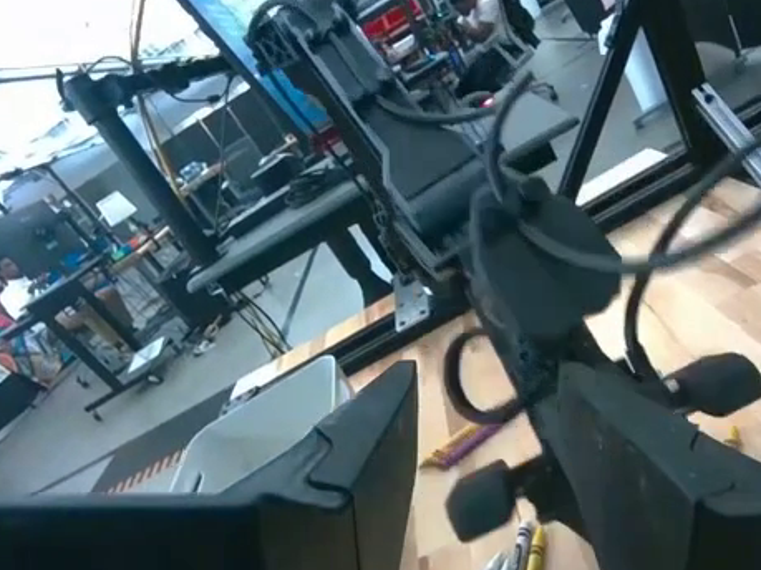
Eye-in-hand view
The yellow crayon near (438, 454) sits 39.7 cm from the gripper's fingertips.
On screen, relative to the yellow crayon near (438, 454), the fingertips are higher.
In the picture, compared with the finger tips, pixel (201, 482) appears lower.
